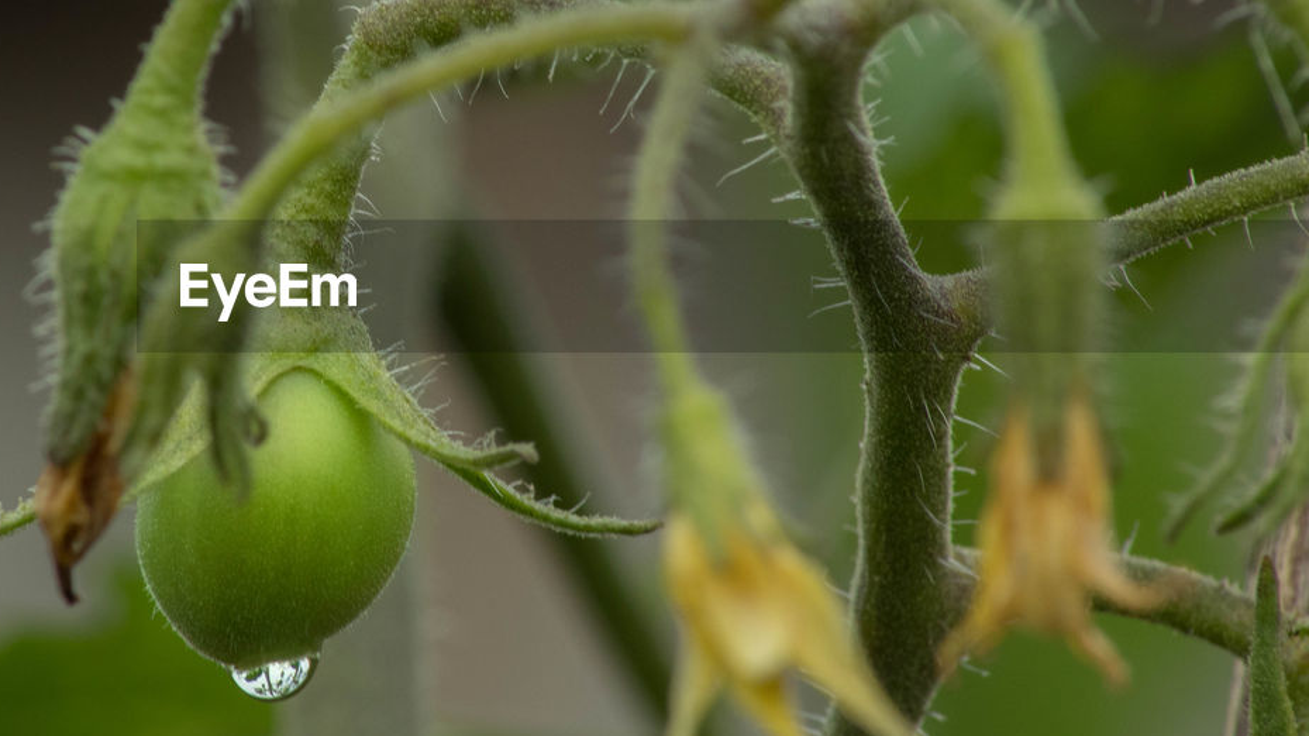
[request] If I'm looking through this camera, how far away is the yellow wilted flower @ x=750, y=605? Roughly is fine. Reply in plain English.
[reply] The yellow wilted flower @ x=750, y=605 appears at a camera distance of 5 in.
